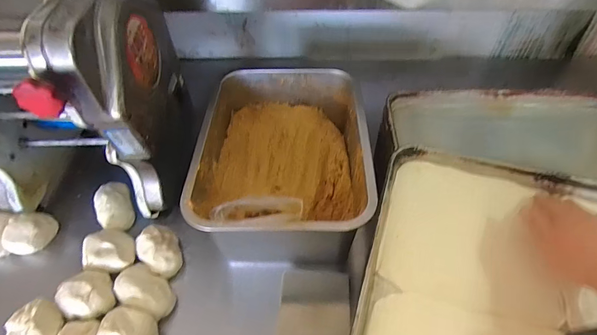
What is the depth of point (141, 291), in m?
0.51
